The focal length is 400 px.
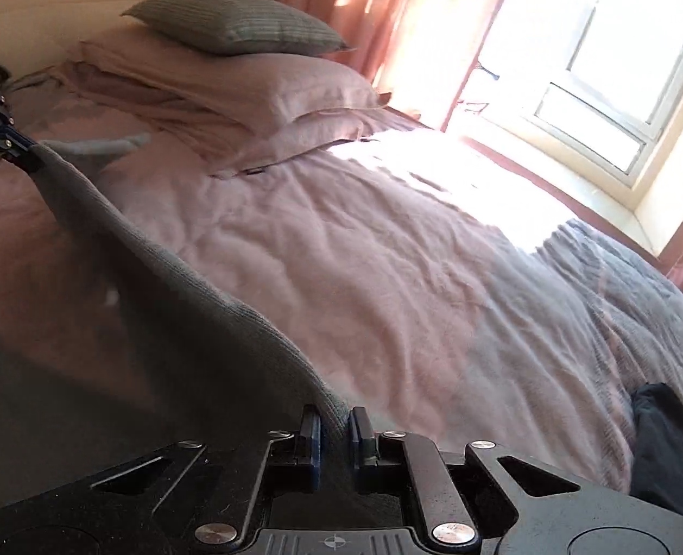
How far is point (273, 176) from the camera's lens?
0.677 metres

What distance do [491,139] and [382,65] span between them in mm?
651

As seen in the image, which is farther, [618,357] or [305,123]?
[305,123]

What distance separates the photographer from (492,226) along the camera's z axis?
0.783m

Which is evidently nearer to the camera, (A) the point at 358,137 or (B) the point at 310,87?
(B) the point at 310,87

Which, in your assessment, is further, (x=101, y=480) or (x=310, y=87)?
(x=310, y=87)

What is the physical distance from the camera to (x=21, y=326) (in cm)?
29.6

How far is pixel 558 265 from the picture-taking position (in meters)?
0.755

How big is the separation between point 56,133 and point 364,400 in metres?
0.735

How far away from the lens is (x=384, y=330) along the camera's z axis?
448mm

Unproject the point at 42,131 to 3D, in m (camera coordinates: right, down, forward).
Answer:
(-0.582, -0.308, 0.600)

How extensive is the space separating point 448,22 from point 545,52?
2.849ft

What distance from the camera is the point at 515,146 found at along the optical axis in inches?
76.61

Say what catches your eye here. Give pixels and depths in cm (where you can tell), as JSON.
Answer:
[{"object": "grey blanket", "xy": [623, 292], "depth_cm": 74.8}, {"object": "grey pillow", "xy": [236, 23], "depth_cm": 65.6}, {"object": "wrinkled pink duvet", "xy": [389, 269], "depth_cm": 54.4}, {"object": "bright window", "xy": [623, 52]}, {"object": "pants", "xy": [172, 279]}]

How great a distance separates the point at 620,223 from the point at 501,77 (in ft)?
3.468

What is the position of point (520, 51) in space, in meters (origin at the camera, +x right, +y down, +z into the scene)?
(1.007, -1.304, 1.877)

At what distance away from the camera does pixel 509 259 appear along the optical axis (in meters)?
0.675

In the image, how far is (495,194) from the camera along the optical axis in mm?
928
